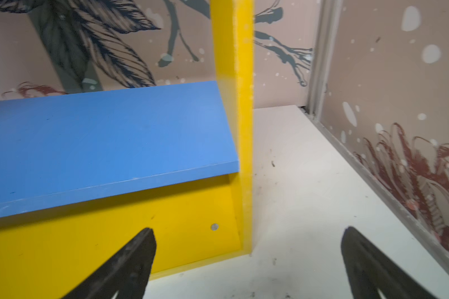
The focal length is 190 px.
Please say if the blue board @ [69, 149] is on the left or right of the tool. Left.
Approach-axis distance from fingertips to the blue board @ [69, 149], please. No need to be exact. Approx. 3in.
